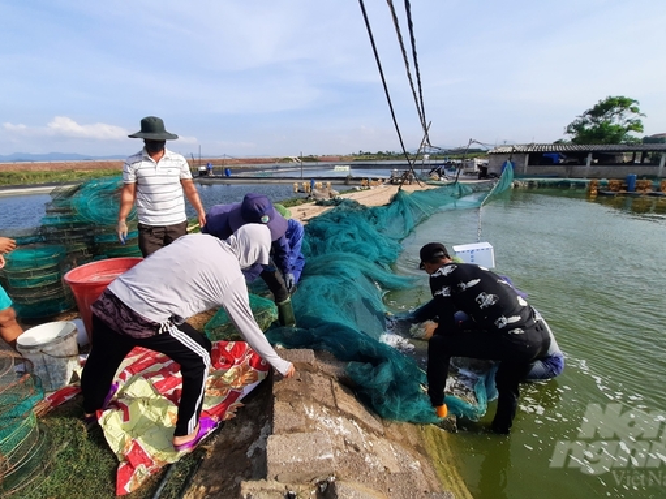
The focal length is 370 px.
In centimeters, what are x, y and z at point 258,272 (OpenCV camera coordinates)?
(-63, 20, 307)

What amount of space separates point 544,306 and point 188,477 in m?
5.22

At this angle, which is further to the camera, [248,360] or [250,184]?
[250,184]

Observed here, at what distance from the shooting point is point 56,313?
12.5 ft

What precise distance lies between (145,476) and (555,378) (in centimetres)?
374

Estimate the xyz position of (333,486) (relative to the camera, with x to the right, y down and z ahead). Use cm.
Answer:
(-1, 110, 174)

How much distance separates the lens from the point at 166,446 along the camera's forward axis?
207 centimetres

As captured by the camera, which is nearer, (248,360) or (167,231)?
(248,360)

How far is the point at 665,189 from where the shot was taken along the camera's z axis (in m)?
21.1

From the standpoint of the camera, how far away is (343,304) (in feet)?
13.5

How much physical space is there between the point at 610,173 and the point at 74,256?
33.8 metres

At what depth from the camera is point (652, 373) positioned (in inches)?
160

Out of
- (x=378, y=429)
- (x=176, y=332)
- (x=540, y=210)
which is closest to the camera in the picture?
(x=176, y=332)

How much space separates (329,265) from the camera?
4994 mm

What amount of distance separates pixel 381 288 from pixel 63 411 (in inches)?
169

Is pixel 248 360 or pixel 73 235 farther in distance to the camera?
pixel 73 235

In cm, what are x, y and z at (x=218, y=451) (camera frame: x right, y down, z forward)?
(-67, 117, 211)

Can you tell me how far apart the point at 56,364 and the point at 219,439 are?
132cm

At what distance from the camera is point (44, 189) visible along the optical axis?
24.9m

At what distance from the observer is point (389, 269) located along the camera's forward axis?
703 cm

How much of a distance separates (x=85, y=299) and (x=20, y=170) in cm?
5627

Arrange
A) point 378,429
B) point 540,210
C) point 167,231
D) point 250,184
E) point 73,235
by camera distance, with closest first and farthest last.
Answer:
point 378,429 → point 167,231 → point 73,235 → point 540,210 → point 250,184

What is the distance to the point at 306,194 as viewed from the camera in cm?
1985
